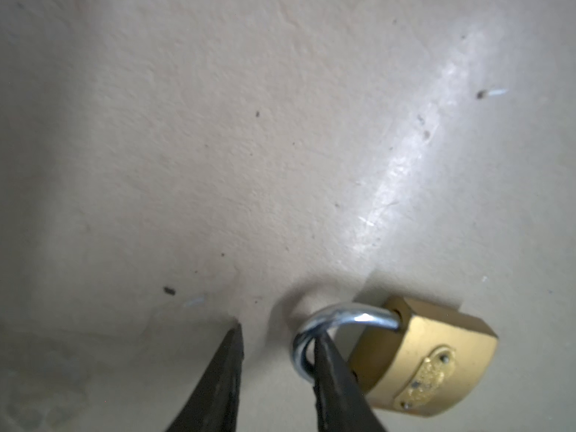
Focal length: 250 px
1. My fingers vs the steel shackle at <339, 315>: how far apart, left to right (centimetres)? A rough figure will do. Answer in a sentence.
In the left-right direction, the steel shackle at <339, 315> is displaced from the claw by 2 cm to the right.
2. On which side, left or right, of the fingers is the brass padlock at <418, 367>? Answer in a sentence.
From the hand's current position, the brass padlock at <418, 367> is to the right.
